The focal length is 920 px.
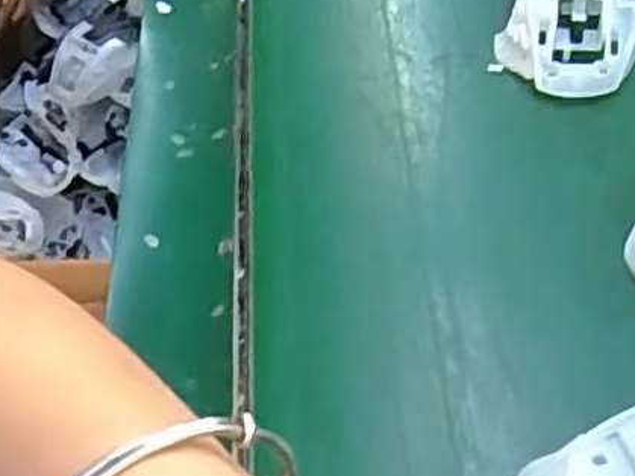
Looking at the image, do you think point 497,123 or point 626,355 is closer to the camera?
point 626,355

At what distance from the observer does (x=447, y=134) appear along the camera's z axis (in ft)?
1.392

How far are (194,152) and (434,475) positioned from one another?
0.196 metres

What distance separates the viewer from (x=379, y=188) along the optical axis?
399mm

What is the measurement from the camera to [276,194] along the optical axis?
41.5 centimetres

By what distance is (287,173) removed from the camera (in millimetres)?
424

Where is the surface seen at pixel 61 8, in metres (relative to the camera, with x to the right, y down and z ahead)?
(-0.256, -0.230, 0.956)

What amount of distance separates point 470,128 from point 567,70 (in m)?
0.051

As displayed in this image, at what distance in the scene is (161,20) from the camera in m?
0.499

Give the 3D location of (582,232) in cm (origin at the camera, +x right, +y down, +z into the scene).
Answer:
(10.8, -0.2, 37.0)

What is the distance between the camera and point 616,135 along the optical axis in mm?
408

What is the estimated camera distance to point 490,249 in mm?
371

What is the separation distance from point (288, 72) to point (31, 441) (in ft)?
0.956

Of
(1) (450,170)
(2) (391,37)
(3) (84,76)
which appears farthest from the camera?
(3) (84,76)

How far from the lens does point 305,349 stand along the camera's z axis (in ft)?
1.148

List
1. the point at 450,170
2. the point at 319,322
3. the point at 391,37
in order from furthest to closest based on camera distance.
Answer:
1. the point at 391,37
2. the point at 450,170
3. the point at 319,322

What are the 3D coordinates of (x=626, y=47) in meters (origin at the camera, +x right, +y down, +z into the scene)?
(0.144, -0.089, 0.425)

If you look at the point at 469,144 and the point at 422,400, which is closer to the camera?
the point at 422,400

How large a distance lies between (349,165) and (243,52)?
0.103 metres

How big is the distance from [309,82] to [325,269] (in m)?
0.127

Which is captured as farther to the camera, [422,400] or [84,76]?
[84,76]

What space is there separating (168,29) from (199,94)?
61 mm

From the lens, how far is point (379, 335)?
347mm
